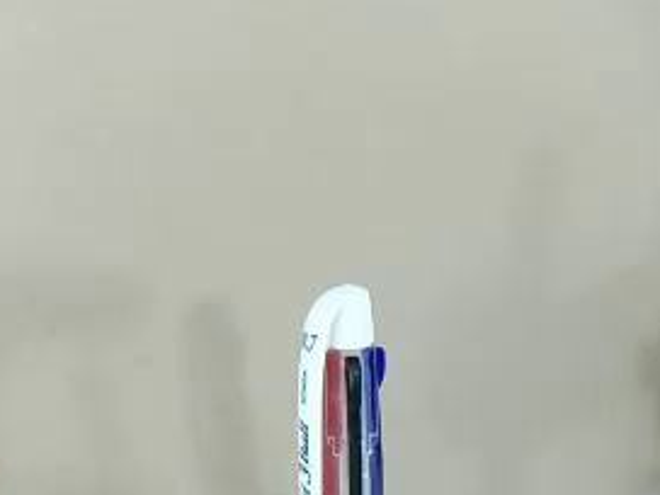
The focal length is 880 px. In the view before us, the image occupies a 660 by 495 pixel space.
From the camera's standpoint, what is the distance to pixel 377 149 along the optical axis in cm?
22.1

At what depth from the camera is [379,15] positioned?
0.733 ft

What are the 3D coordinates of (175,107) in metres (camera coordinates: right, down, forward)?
(-0.037, -0.035, 0.212)

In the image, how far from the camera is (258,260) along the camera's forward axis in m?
0.21

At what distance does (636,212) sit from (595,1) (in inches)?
2.40

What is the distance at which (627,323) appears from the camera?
23.3cm

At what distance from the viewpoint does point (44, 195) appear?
0.20 m

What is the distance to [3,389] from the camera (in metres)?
0.20

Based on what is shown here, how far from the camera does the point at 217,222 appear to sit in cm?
21.2

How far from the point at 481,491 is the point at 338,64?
0.12 metres

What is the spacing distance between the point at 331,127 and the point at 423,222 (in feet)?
0.11

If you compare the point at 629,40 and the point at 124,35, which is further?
the point at 629,40

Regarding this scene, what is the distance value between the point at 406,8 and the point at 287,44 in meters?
0.03

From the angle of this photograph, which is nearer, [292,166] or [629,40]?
[292,166]

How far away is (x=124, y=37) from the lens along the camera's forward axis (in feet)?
0.69

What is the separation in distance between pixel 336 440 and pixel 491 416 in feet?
0.33

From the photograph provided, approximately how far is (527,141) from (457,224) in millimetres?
31

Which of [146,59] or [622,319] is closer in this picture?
[146,59]

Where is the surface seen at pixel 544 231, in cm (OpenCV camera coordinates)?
(5.7, -0.5, 22.9)

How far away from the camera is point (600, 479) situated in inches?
8.98

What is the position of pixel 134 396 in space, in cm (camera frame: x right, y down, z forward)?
(-4.7, 3.5, 20.5)
